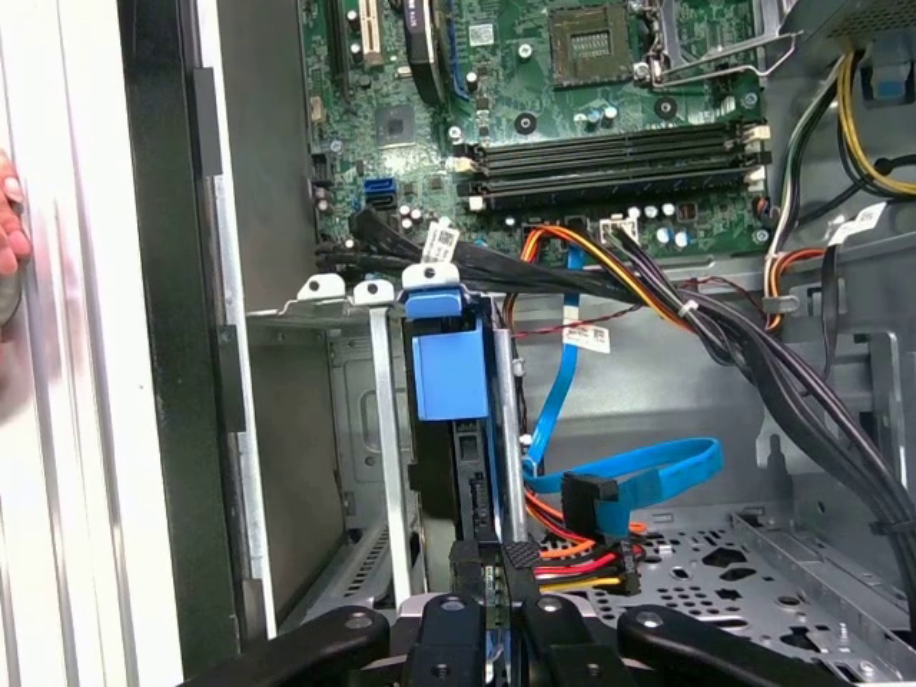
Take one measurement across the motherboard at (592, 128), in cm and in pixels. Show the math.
Actual span ~ 24.1 cm
Edges: (309, 128), (767, 128)
Apparent span = 767 - 309 = 458 px
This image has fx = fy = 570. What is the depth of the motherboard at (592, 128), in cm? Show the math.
Depth = focal length * actual span / apparent span = 570 * 24.1 / 458 = 30.0 cm
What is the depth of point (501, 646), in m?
0.129
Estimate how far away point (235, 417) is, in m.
0.168
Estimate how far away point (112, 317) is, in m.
0.351
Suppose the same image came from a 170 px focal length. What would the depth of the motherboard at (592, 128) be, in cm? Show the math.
Depth = focal length * actual span / apparent span = 170 * 24.1 / 458 = 8.9 cm
